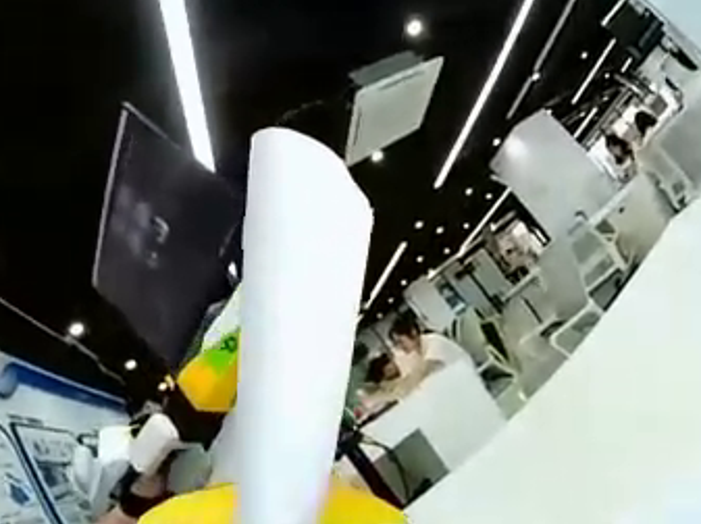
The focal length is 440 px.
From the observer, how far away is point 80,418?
3150 millimetres

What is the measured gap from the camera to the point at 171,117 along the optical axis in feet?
8.191

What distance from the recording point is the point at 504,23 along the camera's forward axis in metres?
3.729

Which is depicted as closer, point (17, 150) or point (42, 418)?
point (17, 150)

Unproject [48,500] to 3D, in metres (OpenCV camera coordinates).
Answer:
(-1.781, 1.463, 1.911)

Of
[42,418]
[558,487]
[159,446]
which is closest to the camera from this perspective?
[159,446]

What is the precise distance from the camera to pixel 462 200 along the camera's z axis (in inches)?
215.62

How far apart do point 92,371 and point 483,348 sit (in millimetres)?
3847

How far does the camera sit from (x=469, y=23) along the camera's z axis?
11.427 ft

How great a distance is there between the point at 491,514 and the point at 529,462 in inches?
3.29

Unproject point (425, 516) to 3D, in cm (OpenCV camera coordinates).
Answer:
(10.2, 30.2, 46.2)

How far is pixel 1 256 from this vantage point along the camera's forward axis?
7.514 feet

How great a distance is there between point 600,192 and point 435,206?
2578mm

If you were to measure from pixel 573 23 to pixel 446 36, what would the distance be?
239.4 cm

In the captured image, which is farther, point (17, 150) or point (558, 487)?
point (17, 150)

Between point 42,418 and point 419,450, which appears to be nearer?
point 419,450

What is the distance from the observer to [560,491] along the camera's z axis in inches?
11.93

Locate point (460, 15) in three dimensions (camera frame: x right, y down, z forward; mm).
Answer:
(1048, -2142, 3340)

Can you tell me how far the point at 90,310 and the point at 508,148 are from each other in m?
5.659

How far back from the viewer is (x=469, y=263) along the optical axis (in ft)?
17.057

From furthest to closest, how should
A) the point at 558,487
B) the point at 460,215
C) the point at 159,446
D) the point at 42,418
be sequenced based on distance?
1. the point at 460,215
2. the point at 42,418
3. the point at 558,487
4. the point at 159,446

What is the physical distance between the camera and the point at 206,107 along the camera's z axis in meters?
2.165

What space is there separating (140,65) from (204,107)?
480 mm
